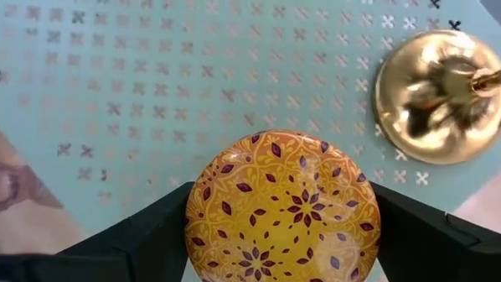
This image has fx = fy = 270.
[request] Q: how far are the fingertips from the gold candlestick at pixel (439, 96) (cm)?
[reply] 9 cm
